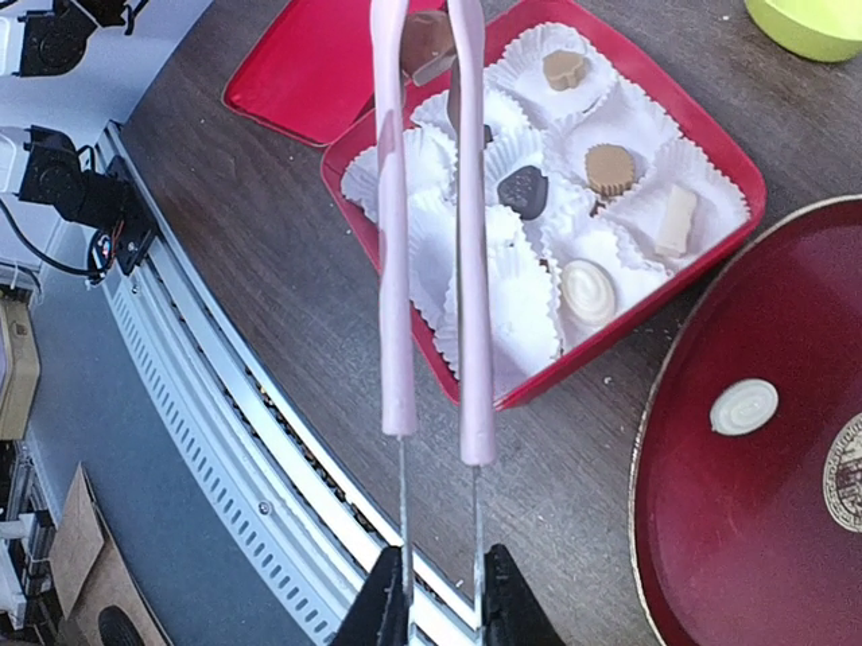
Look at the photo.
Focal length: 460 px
Moving the white round seen at (587, 285) away from the photo's centre by pushing: which side is the pusher on, right or left? -> left
In a sideways sweep starting at the far left edge of the camera view, does the gripper line up with the tan heart seen at (562, 67) before or after its current spot? -> after
After turning this image 90 degrees to the right, is the white round seen at (587, 285) in the bottom or top half? -> bottom
Suppose the image is mirrored top-to-bottom; is the tan heart seen at (562, 67) then positioned higher in it than the caramel round seen at (609, 167)? -> no
Moving the tan heart seen at (562, 67) which way, left or right, would make it more off-centre in the picture? -> right
